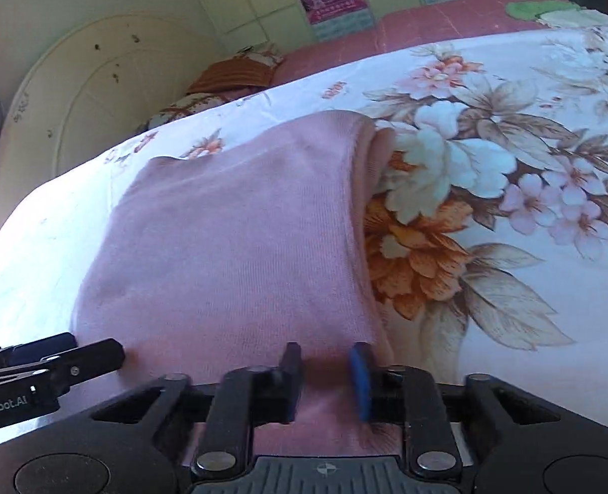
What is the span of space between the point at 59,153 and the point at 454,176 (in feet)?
4.049

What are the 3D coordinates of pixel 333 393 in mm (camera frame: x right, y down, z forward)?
(11, 58, 140)

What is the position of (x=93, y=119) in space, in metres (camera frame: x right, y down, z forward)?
(-0.784, -0.477, 1.179)

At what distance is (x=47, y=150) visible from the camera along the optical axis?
98.1cm

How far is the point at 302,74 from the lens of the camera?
1.531 meters

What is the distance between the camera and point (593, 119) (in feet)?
0.758

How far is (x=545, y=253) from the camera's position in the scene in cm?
17.2

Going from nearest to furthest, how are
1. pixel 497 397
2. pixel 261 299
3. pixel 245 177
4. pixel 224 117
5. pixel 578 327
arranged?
pixel 497 397
pixel 578 327
pixel 261 299
pixel 245 177
pixel 224 117

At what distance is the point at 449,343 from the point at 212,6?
104.63 inches

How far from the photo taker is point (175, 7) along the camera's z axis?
1.793 m

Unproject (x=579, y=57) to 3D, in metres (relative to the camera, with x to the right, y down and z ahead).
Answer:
(0.314, -0.226, 0.306)

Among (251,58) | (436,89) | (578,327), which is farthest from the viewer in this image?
(251,58)

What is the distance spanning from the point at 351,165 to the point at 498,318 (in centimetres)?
13.4

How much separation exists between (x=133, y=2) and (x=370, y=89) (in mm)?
1768

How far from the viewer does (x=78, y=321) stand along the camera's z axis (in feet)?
0.826

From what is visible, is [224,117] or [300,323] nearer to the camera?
[300,323]

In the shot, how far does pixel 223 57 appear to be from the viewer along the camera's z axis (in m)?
2.250

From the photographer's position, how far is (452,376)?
0.162 metres

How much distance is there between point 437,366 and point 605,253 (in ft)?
0.365

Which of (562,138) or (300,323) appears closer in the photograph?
(300,323)

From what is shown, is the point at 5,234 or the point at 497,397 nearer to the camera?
the point at 497,397

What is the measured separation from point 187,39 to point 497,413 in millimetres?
2273

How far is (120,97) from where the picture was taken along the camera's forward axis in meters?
1.322
